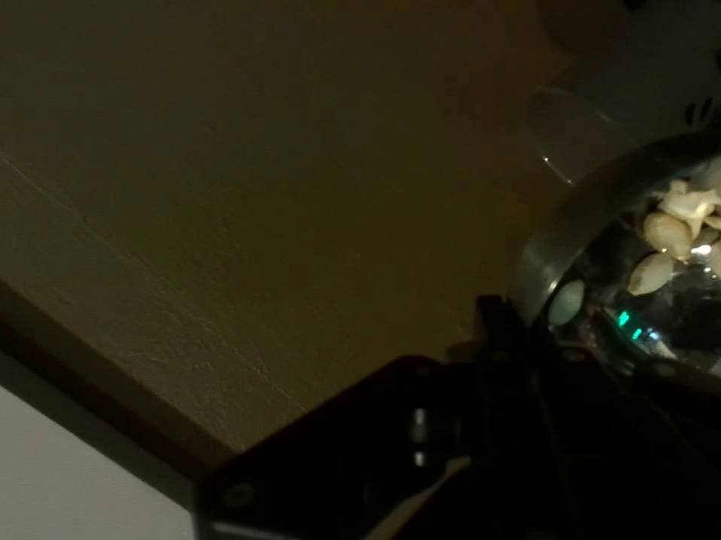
Input: How far does the silver bowl at (x=553, y=247) lie from the point of view of this shot?
Output: About 0.143 m
Input: Now find how far the spot at pixel (x=552, y=246) is from the spot at pixel (x=128, y=500).
Output: About 0.362 m
Input: What's the as-the-crow-flies distance from the silver bowl at (x=553, y=247) to the spot at pixel (x=8, y=248)?
Output: About 0.375 m
Input: How far away does the spot at pixel (x=8, y=248) sit from the point where this was shot?
Output: About 0.386 m
Input: which one closer to camera, the spot at pixel (x=552, y=246) or the spot at pixel (x=145, y=265)?
Output: The spot at pixel (x=552, y=246)
